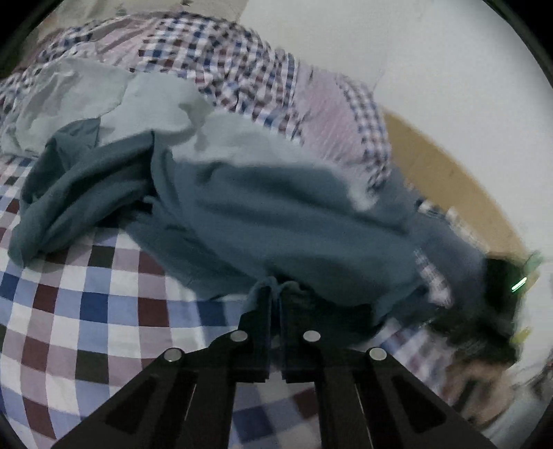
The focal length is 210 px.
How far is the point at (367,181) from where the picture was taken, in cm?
65.7 cm
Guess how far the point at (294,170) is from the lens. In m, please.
0.155 m
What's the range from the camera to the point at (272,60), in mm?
561 mm
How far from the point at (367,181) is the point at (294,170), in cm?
60.7 cm
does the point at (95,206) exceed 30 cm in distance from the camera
nope
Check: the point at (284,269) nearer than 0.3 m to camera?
yep
